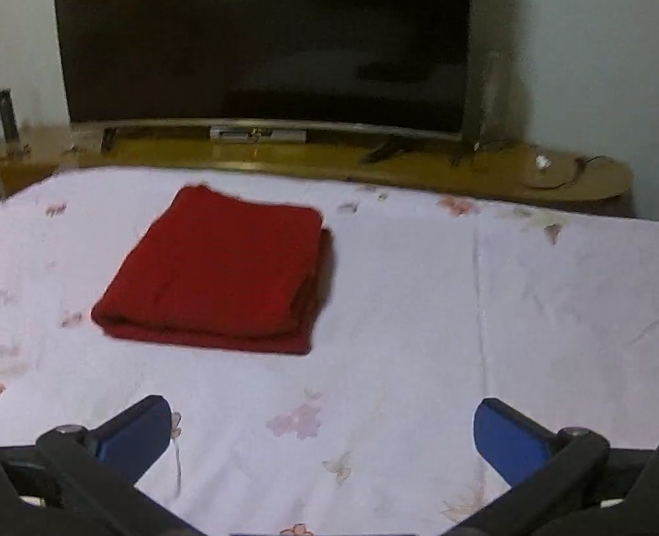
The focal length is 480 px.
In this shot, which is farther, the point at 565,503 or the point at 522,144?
the point at 522,144

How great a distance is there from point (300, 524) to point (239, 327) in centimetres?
19.1

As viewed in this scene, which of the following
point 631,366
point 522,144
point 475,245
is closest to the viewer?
point 631,366

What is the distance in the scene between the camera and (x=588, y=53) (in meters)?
1.099

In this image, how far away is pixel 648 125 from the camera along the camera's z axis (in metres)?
1.135

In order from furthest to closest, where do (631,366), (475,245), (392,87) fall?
1. (392,87)
2. (475,245)
3. (631,366)

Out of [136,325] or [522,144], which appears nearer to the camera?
[136,325]

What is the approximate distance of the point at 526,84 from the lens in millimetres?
1198

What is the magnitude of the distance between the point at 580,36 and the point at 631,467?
53.83 inches

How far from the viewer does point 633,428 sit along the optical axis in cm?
33.0

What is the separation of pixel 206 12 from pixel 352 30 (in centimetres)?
37.0

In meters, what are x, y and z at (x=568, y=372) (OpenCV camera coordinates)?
(0.217, 0.093, 0.394)

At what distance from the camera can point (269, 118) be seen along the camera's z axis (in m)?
1.179

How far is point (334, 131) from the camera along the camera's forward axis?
119.4 centimetres

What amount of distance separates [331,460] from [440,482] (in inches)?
3.08

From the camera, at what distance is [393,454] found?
1.071ft

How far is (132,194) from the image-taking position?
2.375 feet

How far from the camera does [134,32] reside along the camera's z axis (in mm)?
1120

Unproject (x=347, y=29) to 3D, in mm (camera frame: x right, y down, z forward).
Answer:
(43, -547, 1017)

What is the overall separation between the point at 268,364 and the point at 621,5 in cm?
131.1

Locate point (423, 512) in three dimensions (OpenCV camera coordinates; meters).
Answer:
(0.062, 0.159, 0.284)

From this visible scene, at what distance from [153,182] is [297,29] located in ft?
1.799
